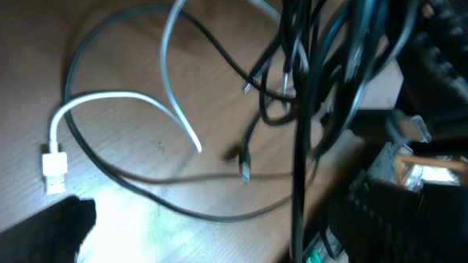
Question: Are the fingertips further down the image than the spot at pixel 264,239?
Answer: No.

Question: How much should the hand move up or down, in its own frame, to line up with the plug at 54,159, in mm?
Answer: Shift 31 mm down.

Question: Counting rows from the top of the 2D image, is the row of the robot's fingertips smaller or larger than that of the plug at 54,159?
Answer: The row number is larger for the robot's fingertips.

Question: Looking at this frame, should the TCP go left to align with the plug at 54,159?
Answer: yes

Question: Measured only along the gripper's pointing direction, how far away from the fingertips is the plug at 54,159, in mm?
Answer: 76 mm ahead.

